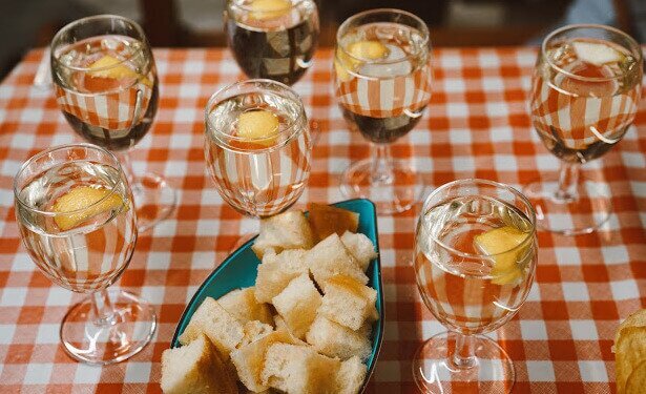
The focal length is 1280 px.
Calculate the distance from the lemon slice at pixel (x=83, y=205) to the spot at pixel (x=523, y=260).
=> approx. 26.5 centimetres
In the actual world, the cubed white bread at pixel (x=298, y=305) is how far from the glass foot base at pixel (x=109, y=333)?
=> approx. 15.1 centimetres
How far does the camera sit from the cubed white bread at pixel (x=298, y=305)?
=> approx. 75.7 centimetres
How far is the glass rim at pixel (x=497, y=186) from the wine glass at pixel (x=85, y=247)?
=> approx. 24.7 centimetres
Please report the distance between the lens and the wine glass at pixel (x=85, y=247).
=> approx. 74.8 centimetres
Estimate depth: the glass foot base at pixel (x=109, y=333).
=> approx. 83.8 centimetres
Guess how far the lemon slice at pixel (x=83, y=205) is from the lens.
=> approx. 77.3 centimetres
